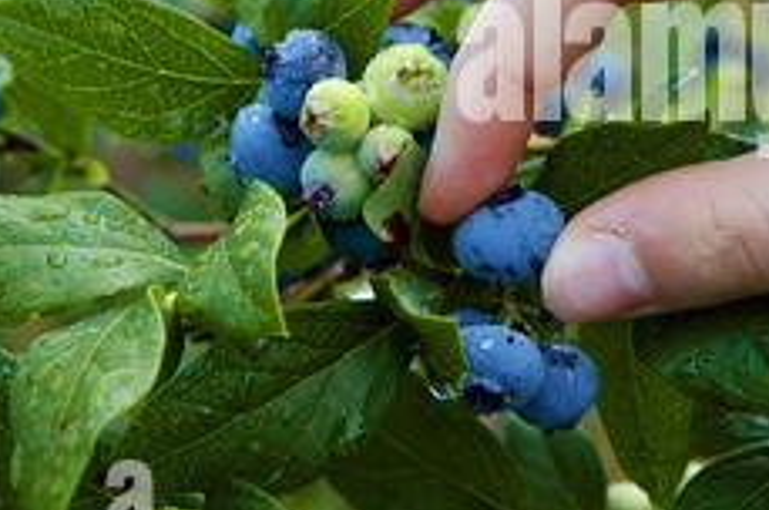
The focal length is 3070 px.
- what is distance of the blueberry at (x=508, y=236) to the camera
- 40.8 cm
- What's the camera's distance to the green leaf at (x=270, y=404)?
- 40.8 cm
- teleop here, will the green leaf at (x=270, y=404) fit between the pads at 5 cm open?
- yes
- Find the true width of the blueberry at (x=508, y=236).
- 1.5 cm
